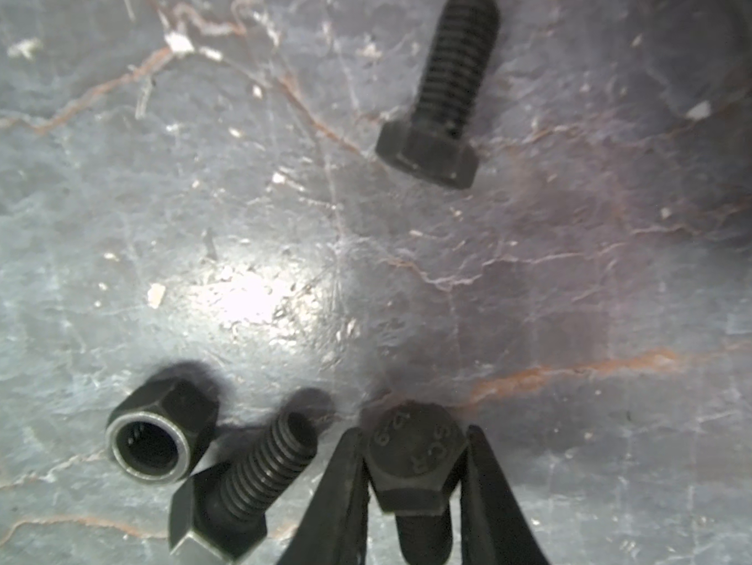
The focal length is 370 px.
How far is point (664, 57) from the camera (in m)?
0.077
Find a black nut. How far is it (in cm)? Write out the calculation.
Pixel: (161, 425)
Opposite edges: (123, 401), (199, 458)
Apparent size = sqrt((199 - 123)^2 + (458 - 401)^2) = 95 px
Real size ≈ 2.2 cm
Depth = focal length * real size / apparent size = 370 * 2.2 / 95 = 8.6 cm
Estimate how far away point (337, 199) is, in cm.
8.5
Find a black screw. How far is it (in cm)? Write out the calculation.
Pixel: (264, 471)
Opposite edges: (244, 455), (284, 491)
Apparent size = sqrt((284 - 244)^2 + (491 - 455)^2) = 54 px
Real size ≈ 1.2 cm
Depth = focal length * real size / apparent size = 370 * 1.2 / 54 = 8.2 cm
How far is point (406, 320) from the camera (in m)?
0.092
